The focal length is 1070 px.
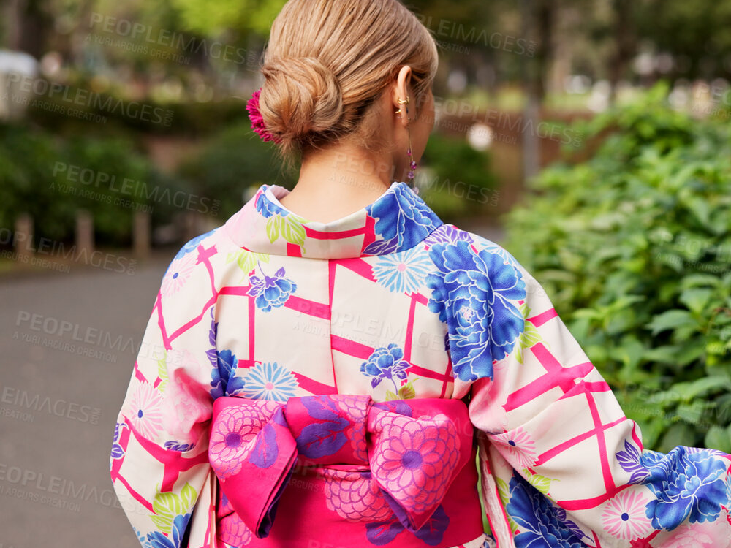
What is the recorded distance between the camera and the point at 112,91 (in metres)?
25.1

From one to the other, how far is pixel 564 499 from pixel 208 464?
614mm

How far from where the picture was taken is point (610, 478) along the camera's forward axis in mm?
1669

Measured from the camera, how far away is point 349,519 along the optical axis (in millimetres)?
1735

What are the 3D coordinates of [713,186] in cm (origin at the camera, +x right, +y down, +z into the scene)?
(110, -28, 331)

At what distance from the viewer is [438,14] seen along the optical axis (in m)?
28.9

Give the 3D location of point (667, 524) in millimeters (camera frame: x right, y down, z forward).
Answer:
(489, 408, 1694)

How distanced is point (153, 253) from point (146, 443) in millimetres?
15008

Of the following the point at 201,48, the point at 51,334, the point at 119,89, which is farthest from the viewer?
the point at 201,48

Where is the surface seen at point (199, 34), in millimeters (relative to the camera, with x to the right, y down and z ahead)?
(-6490, -9419, 43056)

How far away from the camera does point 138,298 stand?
1206 centimetres

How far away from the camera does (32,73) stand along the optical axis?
22.6 m

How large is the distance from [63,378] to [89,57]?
5289cm

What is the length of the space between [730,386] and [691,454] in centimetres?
51

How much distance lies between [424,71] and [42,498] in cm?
452

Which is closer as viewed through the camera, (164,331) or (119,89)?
(164,331)

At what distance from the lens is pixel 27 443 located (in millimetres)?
6613

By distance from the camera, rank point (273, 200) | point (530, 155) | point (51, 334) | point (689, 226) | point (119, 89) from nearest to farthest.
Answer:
point (273, 200), point (689, 226), point (51, 334), point (530, 155), point (119, 89)

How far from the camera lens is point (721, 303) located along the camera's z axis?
244cm

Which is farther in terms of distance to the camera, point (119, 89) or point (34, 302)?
point (119, 89)

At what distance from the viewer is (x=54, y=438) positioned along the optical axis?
22.1ft

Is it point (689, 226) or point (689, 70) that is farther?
point (689, 70)

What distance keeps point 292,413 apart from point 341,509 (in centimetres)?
19
